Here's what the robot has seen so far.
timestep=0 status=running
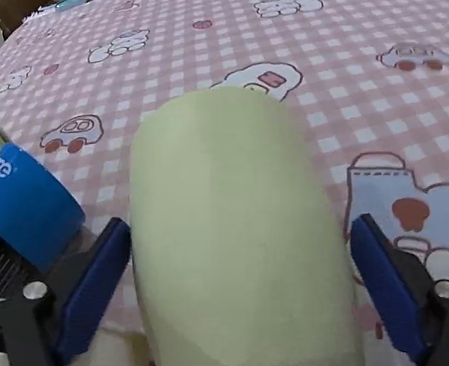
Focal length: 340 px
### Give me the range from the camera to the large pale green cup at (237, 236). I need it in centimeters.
9.2 centimeters.

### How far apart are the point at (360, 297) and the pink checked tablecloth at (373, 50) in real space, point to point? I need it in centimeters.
21.5 centimeters.

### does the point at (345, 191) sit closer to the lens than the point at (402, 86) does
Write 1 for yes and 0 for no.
1

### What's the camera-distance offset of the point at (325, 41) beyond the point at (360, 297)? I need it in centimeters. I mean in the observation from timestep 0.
14.2 centimeters.

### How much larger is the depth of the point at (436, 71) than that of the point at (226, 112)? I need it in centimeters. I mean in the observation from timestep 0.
10.6 centimeters.

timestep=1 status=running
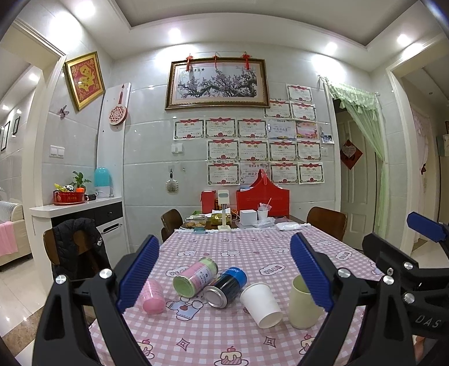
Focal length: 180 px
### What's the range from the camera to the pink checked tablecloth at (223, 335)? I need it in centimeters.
25.2 centimeters.

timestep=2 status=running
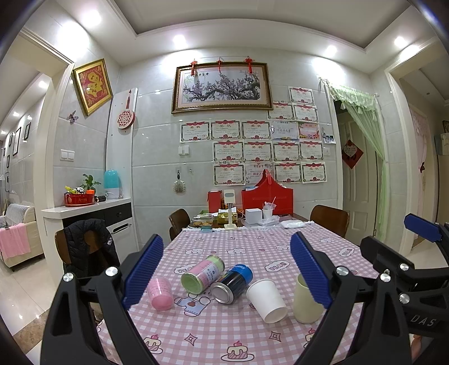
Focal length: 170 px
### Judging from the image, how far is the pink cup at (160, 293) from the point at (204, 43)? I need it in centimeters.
217.6 centimeters.

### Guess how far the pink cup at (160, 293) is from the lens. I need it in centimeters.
31.4 centimeters.

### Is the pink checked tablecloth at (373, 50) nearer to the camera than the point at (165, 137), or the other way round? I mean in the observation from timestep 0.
The point at (165, 137).

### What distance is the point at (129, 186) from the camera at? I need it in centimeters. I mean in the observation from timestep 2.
155.3 centimeters.

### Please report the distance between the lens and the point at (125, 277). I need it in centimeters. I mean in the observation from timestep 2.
6.7 centimeters.

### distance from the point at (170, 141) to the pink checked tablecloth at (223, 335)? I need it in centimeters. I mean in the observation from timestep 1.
154.7 centimeters.

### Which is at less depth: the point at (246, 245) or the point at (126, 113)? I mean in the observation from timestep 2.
The point at (246, 245).

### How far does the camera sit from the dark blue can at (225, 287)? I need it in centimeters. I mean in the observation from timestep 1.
35.5 centimeters.

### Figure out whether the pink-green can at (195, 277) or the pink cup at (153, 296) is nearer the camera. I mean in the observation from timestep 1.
The pink cup.

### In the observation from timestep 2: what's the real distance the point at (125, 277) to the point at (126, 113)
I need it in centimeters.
191.3 centimeters.

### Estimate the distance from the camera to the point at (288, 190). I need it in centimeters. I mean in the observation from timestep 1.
136.3 centimeters.

